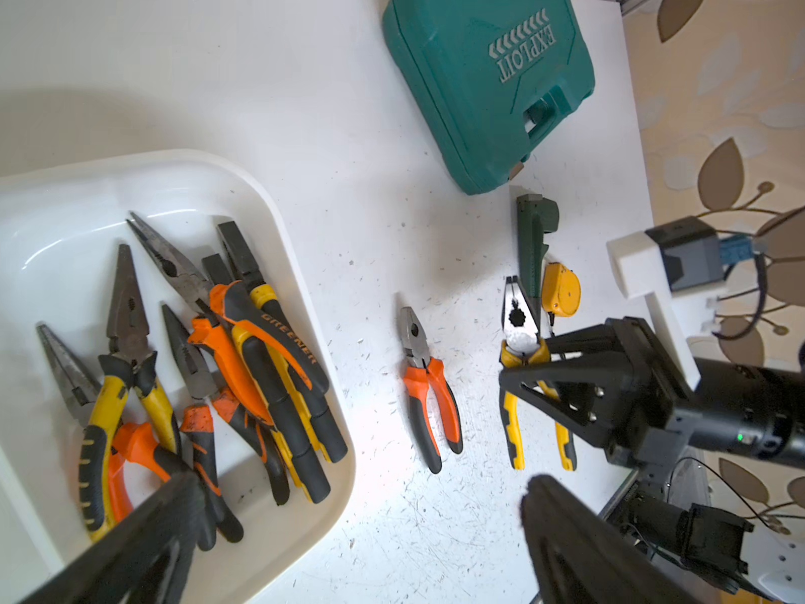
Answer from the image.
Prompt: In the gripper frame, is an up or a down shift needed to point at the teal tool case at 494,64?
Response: Up.

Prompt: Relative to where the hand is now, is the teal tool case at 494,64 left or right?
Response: Right.

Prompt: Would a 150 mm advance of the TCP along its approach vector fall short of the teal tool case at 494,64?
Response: Yes.

